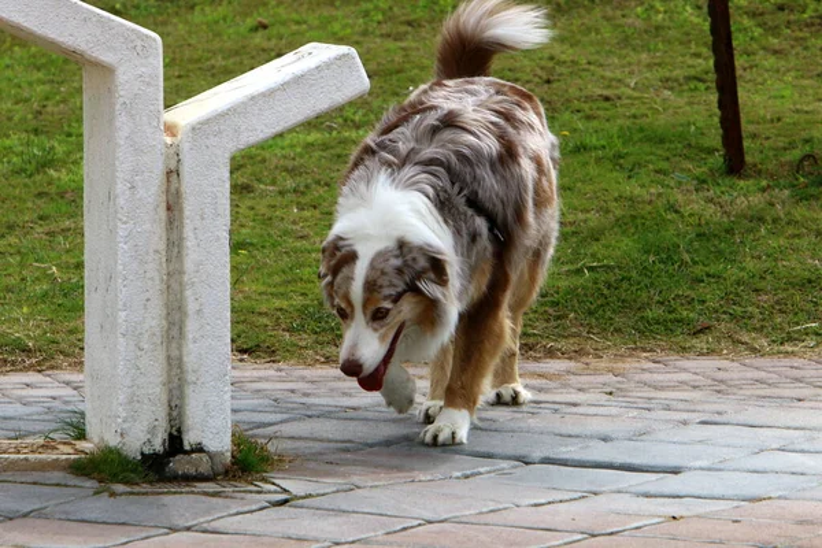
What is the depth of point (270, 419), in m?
10.70
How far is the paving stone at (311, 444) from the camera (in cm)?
949.2
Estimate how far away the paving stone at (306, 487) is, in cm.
793.7
